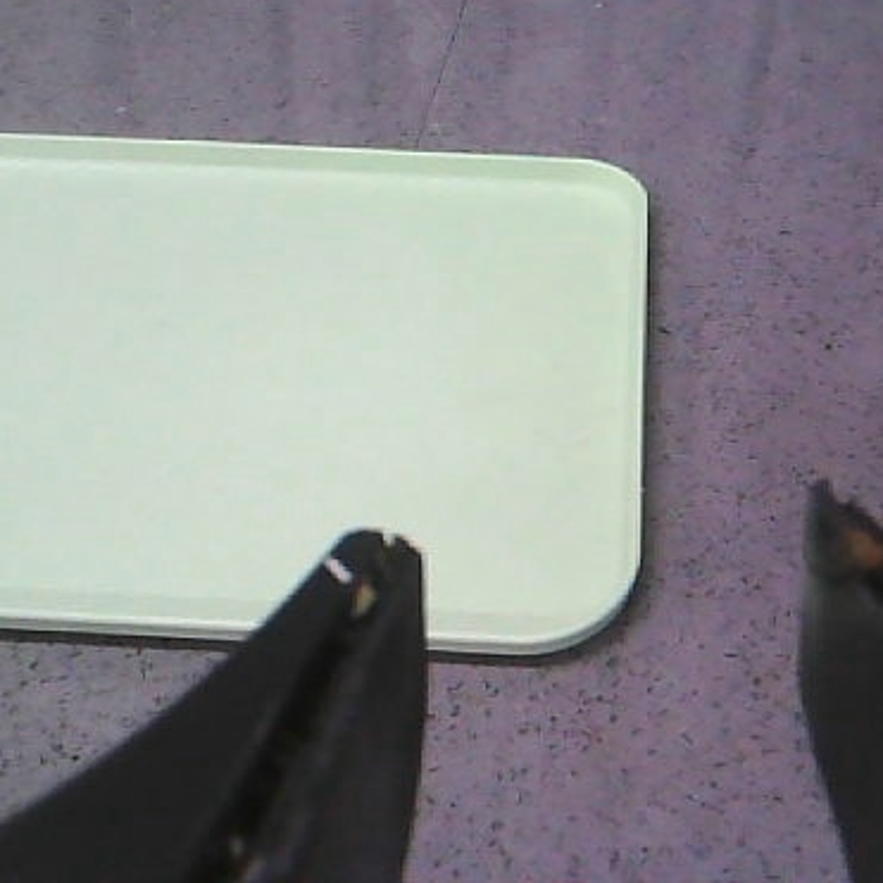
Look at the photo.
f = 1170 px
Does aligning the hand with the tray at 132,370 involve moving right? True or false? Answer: False
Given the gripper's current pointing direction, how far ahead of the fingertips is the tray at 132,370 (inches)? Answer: 11.6 in in the pointing direction.
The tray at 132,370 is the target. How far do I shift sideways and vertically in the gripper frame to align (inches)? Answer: Go 6.7 in to the left and 4.3 in down.
